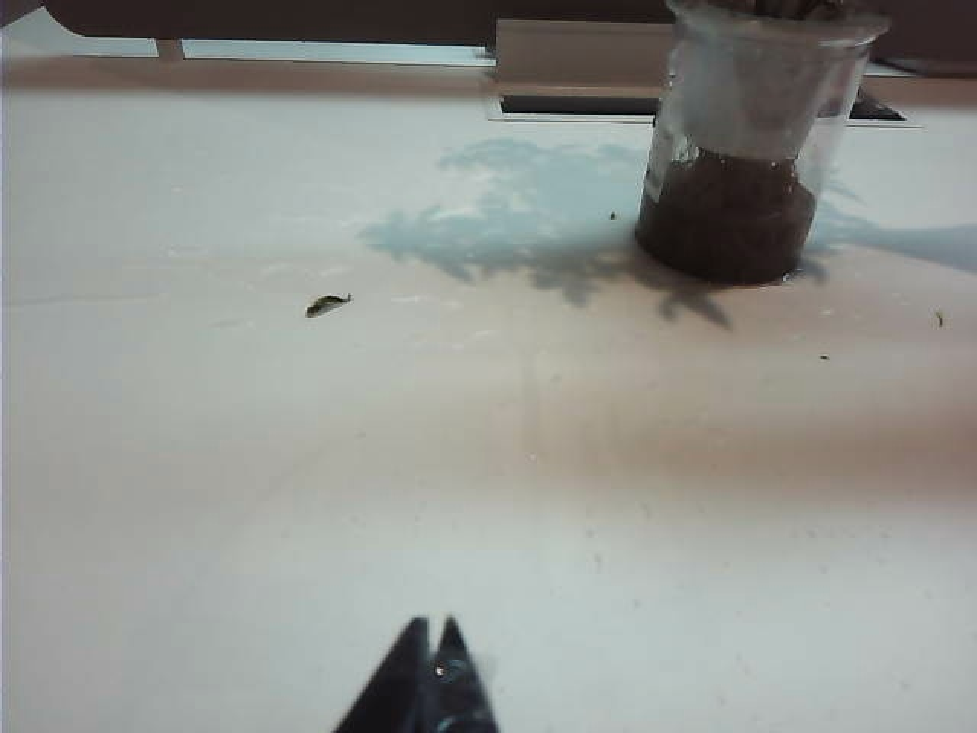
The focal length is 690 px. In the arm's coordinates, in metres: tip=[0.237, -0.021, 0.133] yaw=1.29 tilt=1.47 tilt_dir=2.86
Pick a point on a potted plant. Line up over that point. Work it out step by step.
Potted plant: pixel (765, 72)
Going straight down, the gripper lands: below the picture
Gap right in the picture ≈ 0.132 m
Gap up in the picture ≈ 0.307 m
Picture right, in the arm's axes = (cos(yaw), sin(yaw)) = (cos(1.29), sin(1.29)) = (0.277, 0.961)
Picture up, in the arm's axes = (-sin(yaw), cos(yaw)) = (-0.961, 0.277)
Move = gap right × picture right + gap up × picture up = 0.132 × (0.277, 0.961) + 0.307 × (-0.961, 0.277) = (-0.258, 0.212) m
Goal = tip + move = (0.237, -0.021) + (-0.258, 0.212) = (-0.021, 0.191) m
Length of the move = √((-0.258)² + 0.212²) = 0.334 m
Lined up to begin with (within 0.02 m)? 0.334 ≥ 0.02, so no
